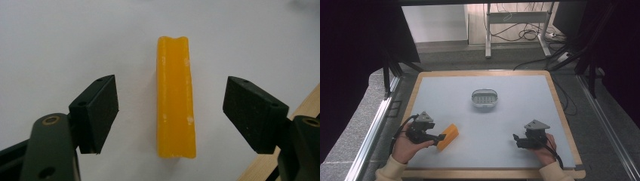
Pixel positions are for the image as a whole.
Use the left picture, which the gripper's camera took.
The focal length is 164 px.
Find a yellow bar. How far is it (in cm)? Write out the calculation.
Position in the image: (175, 99)
Opposite edges: (175, 37), (177, 157)
Size in the image = √((177 − 175)² + (157 − 37)²) = 120 px
Real size ≈ 10.3 cm
Depth = focal length × real size / size in the image = 164 × 10.3 / 120 = 14.1 cm
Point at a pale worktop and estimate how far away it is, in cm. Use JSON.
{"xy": [57, 38], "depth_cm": 22.1}
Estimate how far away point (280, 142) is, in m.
0.074
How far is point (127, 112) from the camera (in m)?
0.194
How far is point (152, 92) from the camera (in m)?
0.205
